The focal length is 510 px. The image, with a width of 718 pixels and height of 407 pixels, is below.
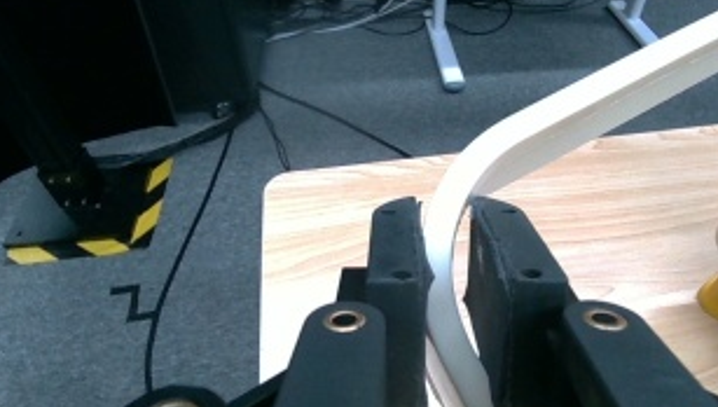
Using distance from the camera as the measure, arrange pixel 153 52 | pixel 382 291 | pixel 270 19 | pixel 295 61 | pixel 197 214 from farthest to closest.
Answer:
pixel 270 19 > pixel 295 61 > pixel 197 214 > pixel 153 52 > pixel 382 291

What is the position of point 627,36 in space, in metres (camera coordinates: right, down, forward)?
(0.987, -0.615, 1.801)

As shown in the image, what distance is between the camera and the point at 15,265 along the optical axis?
48.28 inches

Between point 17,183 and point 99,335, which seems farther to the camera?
point 17,183

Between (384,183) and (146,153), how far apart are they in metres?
1.129

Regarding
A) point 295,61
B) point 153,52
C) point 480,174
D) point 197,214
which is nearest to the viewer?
point 480,174

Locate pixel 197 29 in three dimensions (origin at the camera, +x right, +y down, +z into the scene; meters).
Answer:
(-0.416, -0.452, 1.355)

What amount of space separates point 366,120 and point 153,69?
1.945 feet

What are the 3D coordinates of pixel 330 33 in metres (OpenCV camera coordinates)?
(-0.100, -0.624, 1.893)

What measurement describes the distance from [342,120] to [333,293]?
1.186 m

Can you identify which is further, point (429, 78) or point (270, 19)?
point (270, 19)

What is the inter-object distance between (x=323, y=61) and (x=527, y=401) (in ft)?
5.820

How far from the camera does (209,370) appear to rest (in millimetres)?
1021

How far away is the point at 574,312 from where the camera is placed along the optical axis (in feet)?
0.227

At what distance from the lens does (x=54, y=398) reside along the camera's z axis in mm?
1001

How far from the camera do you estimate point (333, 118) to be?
5.094 ft

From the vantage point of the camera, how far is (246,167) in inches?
55.97

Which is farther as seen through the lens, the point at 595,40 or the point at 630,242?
the point at 595,40

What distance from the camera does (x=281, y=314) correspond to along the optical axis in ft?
1.291

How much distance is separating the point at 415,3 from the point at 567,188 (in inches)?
65.26

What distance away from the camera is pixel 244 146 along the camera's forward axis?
1.483 meters

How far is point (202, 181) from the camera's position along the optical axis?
4.555 ft

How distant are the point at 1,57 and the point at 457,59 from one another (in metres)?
1.268
